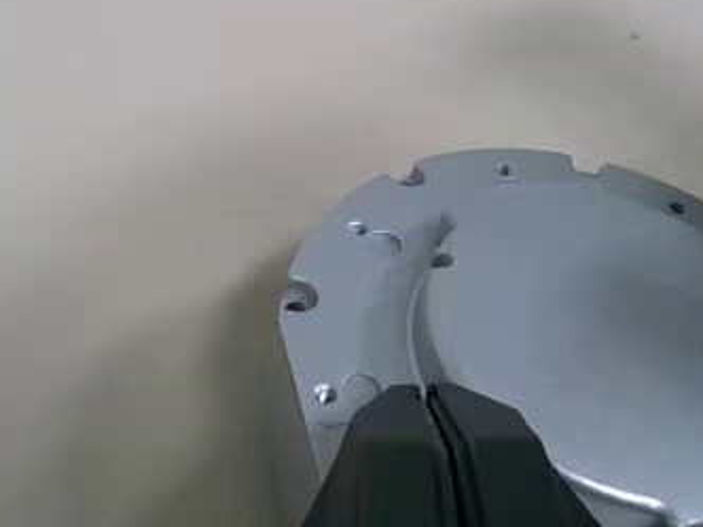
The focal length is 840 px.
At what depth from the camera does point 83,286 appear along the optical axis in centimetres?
14.6

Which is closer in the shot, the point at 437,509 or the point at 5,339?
the point at 437,509

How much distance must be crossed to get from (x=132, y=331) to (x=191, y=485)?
31 millimetres

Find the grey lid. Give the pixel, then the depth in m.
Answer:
[608, 362], 0.112 m

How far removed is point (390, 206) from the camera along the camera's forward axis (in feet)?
0.446

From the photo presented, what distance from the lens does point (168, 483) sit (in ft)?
0.407

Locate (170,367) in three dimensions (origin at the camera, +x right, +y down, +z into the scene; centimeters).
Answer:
(-3.0, 1.7, 13.9)

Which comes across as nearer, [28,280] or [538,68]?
[28,280]

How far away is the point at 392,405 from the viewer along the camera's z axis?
94mm

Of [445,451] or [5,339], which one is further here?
[5,339]

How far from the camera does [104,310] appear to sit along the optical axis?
0.470ft

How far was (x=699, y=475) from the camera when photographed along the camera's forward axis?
0.334 feet

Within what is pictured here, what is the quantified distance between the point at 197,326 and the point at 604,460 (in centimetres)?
7.4

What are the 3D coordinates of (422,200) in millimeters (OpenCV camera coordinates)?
(11, -10, 138)

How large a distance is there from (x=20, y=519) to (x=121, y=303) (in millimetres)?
42

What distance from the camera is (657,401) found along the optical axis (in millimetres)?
109

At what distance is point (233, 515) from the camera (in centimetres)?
12.3
